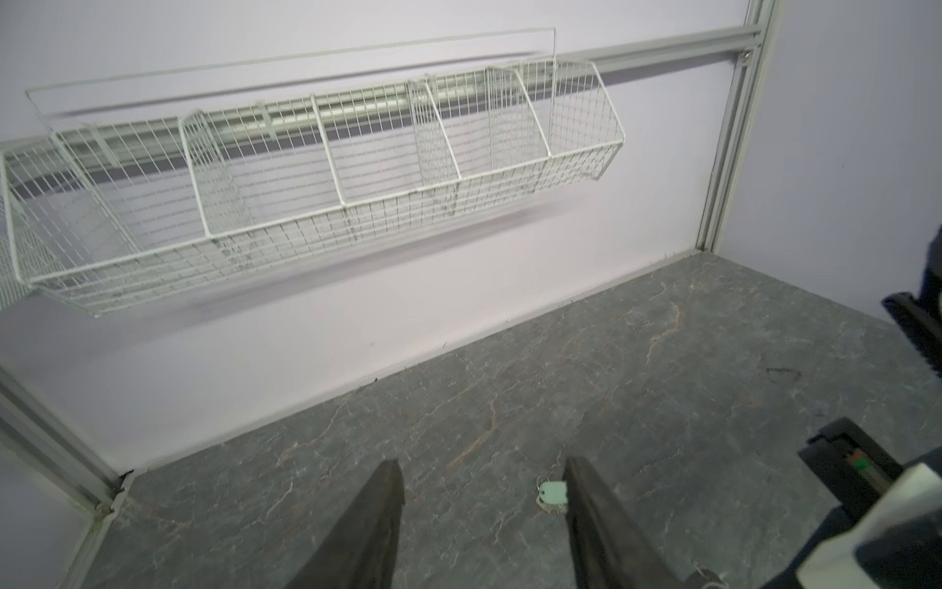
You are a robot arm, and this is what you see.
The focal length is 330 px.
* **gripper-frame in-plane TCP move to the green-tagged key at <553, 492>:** right 3.5 in / down 10.7 in
